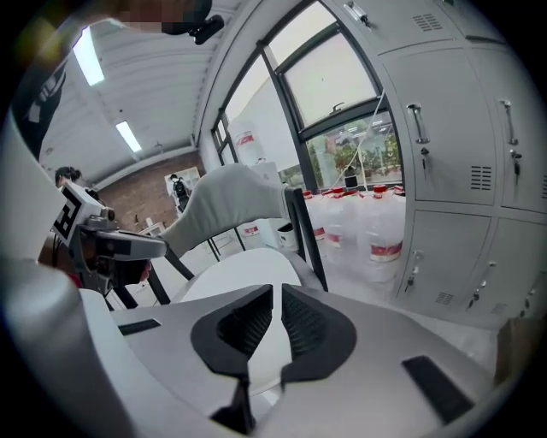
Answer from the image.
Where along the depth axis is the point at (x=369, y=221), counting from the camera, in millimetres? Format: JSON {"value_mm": 561}
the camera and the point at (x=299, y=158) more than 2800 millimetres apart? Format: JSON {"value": false}
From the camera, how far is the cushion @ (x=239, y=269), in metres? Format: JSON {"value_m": 0.397}
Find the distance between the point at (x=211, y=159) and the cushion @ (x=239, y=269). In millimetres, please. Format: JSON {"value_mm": 3677}
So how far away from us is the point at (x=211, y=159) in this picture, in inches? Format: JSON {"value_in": 123.0}
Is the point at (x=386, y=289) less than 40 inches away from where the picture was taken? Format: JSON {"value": true}
